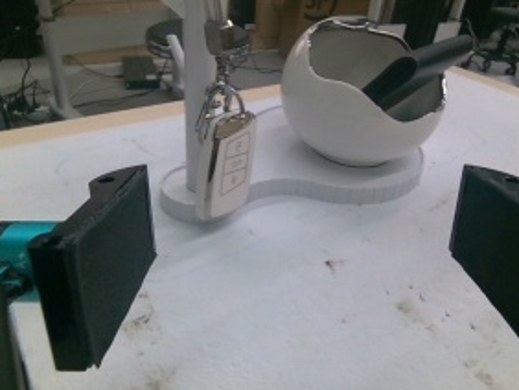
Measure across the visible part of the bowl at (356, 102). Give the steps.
Physical size ≈ 12.4 cm
Edges: (299, 40), (417, 148)
Size in pixels = sqrt((417 - 299)^2 + (148 - 40)^2) = 160 px
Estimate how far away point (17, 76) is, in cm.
206.7
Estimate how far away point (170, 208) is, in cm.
28.1
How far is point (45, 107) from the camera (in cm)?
174.3
